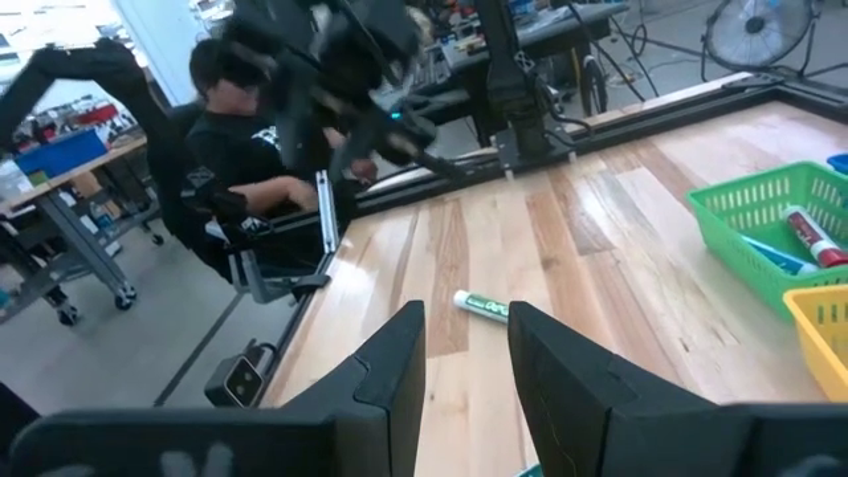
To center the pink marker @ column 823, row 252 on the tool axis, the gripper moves 30.8 centimetres right and 7.3 centimetres down.
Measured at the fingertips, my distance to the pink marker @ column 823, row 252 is 38.7 centimetres.
